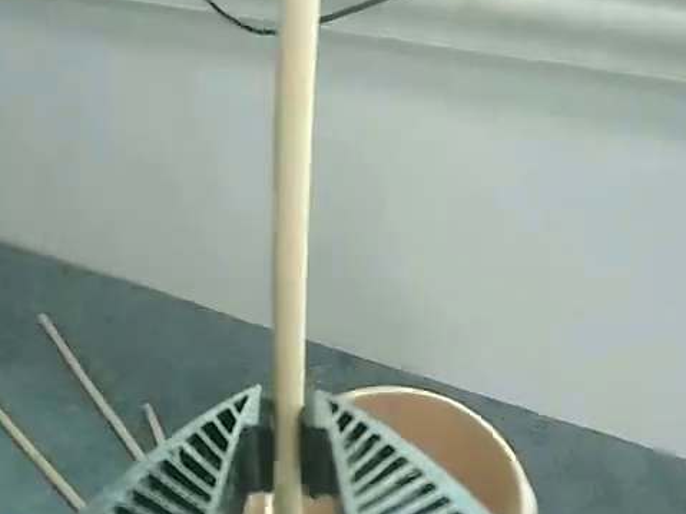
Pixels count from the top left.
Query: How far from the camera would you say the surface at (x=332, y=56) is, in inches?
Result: 13.5
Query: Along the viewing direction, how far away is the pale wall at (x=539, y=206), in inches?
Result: 13.7
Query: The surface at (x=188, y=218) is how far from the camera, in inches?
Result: 18.6
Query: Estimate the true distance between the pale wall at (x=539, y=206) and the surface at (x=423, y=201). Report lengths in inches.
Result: 2.6
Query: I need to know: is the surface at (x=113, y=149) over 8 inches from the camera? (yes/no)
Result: Yes
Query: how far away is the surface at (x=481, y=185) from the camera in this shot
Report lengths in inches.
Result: 13.9
